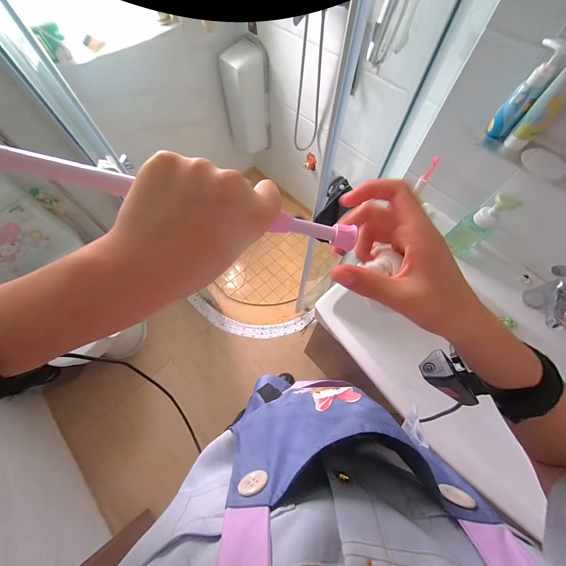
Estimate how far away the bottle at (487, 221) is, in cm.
59.2
